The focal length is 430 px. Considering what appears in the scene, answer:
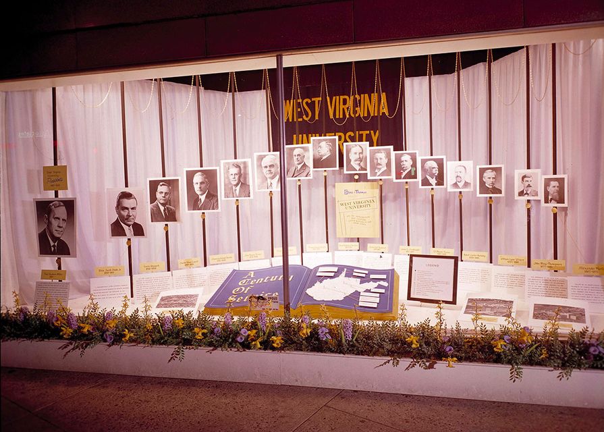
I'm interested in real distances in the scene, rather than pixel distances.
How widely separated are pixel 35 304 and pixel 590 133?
4116 millimetres

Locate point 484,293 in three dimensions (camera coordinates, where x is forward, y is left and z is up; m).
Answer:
(3.04, -1.29, -0.55)

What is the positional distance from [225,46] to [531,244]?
2668 millimetres

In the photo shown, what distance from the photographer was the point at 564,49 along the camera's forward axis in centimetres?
310

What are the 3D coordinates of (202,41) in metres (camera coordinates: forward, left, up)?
(2.70, 0.62, 1.09)

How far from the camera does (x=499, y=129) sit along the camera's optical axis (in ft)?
11.7

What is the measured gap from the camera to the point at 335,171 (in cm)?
407

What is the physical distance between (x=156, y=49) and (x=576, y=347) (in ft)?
9.89

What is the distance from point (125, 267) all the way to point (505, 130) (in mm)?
3474

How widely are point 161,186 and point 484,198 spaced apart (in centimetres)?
262

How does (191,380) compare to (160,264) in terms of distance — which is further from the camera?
(160,264)

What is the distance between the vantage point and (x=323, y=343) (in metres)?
2.59

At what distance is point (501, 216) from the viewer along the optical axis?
3.48 meters

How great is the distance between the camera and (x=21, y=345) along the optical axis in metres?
2.90

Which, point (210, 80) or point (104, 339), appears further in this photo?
point (210, 80)

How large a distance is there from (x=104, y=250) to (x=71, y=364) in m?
1.23

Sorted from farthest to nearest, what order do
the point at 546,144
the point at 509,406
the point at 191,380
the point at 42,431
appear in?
the point at 546,144, the point at 191,380, the point at 509,406, the point at 42,431

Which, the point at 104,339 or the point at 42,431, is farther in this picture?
the point at 104,339

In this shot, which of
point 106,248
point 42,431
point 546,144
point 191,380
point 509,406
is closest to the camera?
point 42,431

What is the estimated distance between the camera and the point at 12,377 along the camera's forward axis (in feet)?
3.67

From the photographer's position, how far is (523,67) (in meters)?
3.35

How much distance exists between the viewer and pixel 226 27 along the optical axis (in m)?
2.66

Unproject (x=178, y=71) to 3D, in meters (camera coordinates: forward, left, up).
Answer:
(2.91, 0.83, 0.98)
